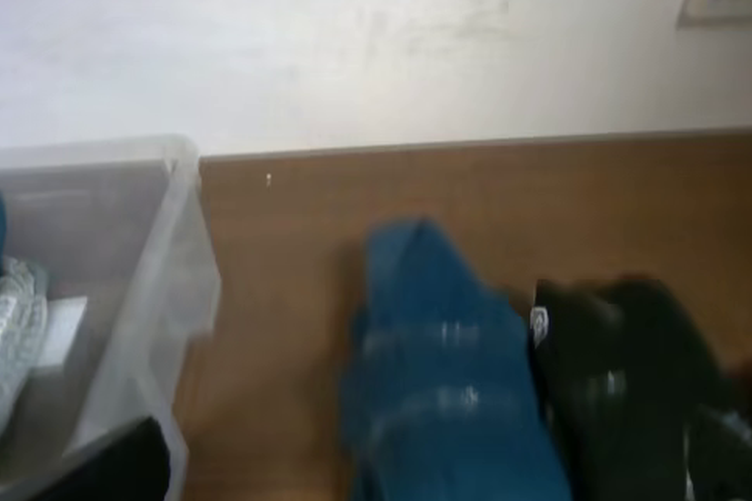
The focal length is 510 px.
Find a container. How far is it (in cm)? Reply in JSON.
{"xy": [104, 213], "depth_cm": 41.3}
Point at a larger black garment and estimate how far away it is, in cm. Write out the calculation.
Location: (624, 363)
Endpoints: (549, 412), (729, 406)
Size in the image = sqrt((729 - 549)**2 + (412 - 406)**2) = 180 px
Physical size ~ 11.4 cm
Depth = focal length * physical size / size in the image = 510 * 11.4 / 180 = 32.3 cm
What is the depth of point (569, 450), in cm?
31.9
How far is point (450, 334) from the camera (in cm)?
33.7
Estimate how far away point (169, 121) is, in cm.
58.4
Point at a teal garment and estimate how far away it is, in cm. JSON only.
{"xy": [459, 480], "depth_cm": 25.1}
